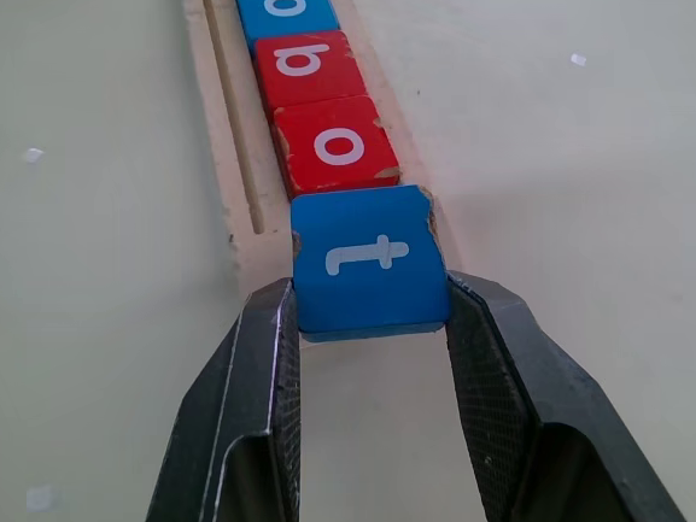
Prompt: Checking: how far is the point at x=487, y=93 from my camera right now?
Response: 6 in.

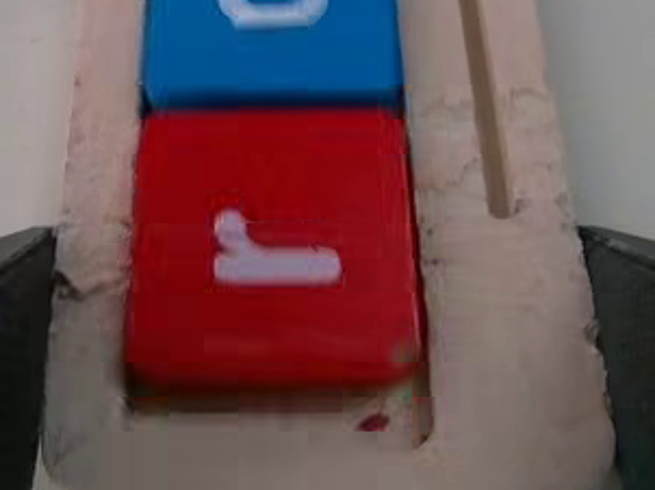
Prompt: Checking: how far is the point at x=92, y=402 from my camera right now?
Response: 3 in.

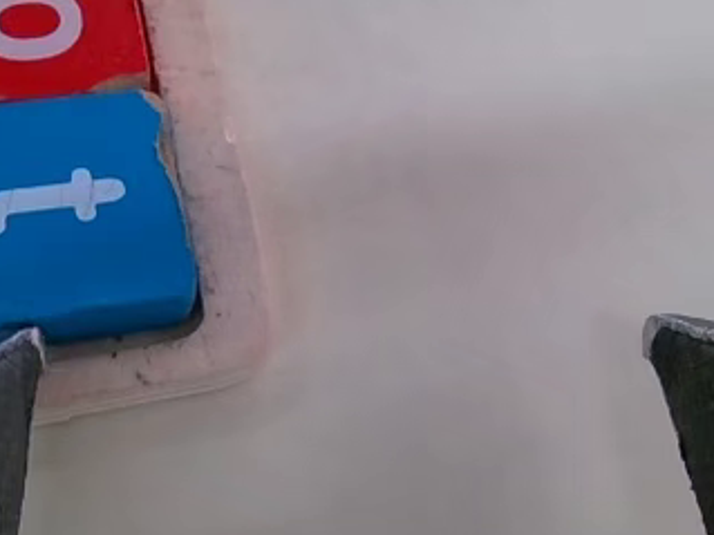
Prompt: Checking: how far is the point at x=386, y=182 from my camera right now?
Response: 5 in.

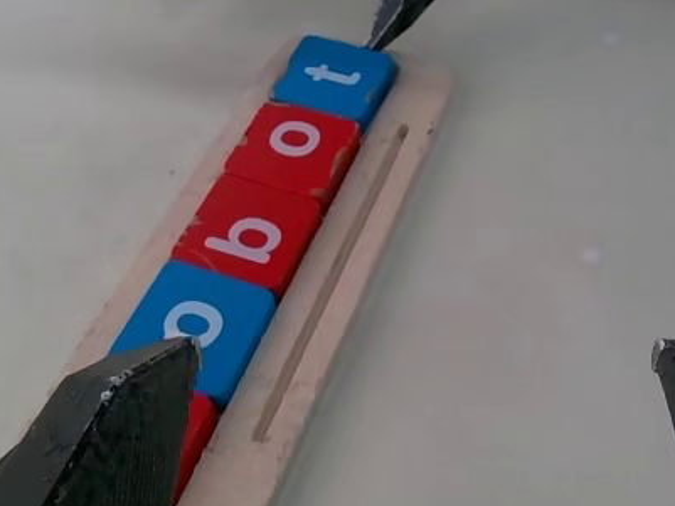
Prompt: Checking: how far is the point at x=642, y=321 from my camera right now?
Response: 6 in.

